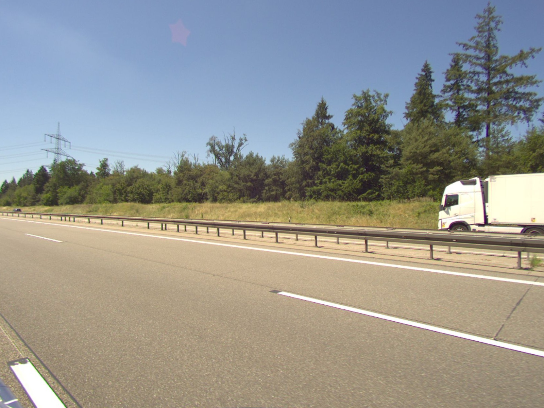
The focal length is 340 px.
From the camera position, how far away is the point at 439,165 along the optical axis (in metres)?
52.2

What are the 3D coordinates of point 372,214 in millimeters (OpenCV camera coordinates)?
(10418, 1028, 36161)

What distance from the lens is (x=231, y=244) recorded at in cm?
1311

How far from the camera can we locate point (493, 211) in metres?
21.5

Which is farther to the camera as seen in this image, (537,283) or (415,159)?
(415,159)

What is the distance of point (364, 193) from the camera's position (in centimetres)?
5286

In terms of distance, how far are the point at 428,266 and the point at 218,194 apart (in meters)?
71.1

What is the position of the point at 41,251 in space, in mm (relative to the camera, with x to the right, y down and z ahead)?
(-7703, 1555, 10944)

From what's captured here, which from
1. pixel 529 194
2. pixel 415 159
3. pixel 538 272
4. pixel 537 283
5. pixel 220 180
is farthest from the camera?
pixel 220 180

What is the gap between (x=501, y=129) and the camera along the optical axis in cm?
4804

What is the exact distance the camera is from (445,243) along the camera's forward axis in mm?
9332

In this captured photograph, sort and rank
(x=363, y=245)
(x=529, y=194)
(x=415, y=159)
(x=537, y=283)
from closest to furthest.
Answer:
(x=537, y=283)
(x=363, y=245)
(x=529, y=194)
(x=415, y=159)

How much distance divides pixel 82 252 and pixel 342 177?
1872 inches

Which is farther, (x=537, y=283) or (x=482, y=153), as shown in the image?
(x=482, y=153)

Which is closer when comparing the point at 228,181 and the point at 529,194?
the point at 529,194

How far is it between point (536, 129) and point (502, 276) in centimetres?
4488

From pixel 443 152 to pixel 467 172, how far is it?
5069 mm

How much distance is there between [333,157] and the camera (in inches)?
2133

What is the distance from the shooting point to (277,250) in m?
11.6

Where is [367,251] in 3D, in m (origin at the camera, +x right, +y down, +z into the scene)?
(3.18, 1.54, 11.64)

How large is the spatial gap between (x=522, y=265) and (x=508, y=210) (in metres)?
14.4

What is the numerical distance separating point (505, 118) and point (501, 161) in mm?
6374

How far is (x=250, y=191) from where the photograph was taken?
3044 inches
